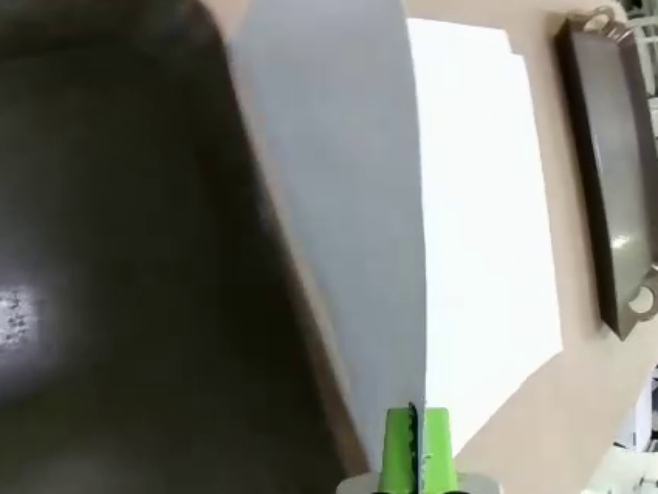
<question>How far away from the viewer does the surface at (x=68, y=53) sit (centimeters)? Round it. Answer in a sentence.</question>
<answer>The distance from the camera to the surface at (x=68, y=53) is 21 centimeters.</answer>
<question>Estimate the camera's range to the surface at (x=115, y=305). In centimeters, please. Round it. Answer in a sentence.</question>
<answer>The distance from the camera to the surface at (x=115, y=305) is 23 centimeters.</answer>
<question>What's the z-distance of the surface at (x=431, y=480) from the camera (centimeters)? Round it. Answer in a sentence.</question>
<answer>From where the picture was taken, the surface at (x=431, y=480) is about 11 centimeters away.</answer>
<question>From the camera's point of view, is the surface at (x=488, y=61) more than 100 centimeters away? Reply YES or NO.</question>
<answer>NO</answer>
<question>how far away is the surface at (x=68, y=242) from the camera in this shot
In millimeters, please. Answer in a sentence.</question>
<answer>The estimated depth of the surface at (x=68, y=242) from the camera is 215 millimeters.</answer>
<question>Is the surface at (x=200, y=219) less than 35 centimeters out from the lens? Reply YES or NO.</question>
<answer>YES</answer>
